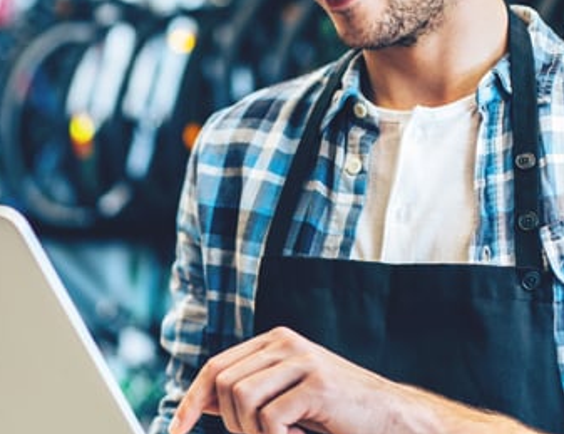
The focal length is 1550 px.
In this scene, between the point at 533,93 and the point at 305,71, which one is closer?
the point at 533,93

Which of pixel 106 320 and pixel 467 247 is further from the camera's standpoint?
pixel 106 320

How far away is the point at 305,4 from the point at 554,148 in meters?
2.70

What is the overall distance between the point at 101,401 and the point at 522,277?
557mm

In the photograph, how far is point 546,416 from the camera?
1.59 metres

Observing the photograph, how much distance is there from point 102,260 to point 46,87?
0.71 m

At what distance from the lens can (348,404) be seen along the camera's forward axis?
1.43 meters

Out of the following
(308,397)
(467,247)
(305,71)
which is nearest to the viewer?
(308,397)

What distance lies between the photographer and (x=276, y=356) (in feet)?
4.67

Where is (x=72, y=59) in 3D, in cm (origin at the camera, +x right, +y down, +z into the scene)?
(-68, -51, 500)

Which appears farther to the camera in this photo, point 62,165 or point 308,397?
point 62,165

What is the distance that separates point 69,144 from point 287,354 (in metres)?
3.60

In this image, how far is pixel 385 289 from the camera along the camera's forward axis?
1654 millimetres

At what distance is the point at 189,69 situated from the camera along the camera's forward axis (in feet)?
14.8

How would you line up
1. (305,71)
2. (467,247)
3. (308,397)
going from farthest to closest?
(305,71) → (467,247) → (308,397)

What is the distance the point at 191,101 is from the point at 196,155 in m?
2.65

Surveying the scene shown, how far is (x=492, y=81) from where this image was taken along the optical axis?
1709mm

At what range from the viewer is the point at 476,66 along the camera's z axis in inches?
68.7

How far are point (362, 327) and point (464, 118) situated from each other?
0.26 m

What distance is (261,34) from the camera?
446cm

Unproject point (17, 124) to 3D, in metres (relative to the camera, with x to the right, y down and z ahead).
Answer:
(-0.87, -0.30, 5.06)

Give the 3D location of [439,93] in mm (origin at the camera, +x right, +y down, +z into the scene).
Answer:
(177, -139, 1753)

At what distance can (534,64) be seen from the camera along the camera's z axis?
5.62 ft
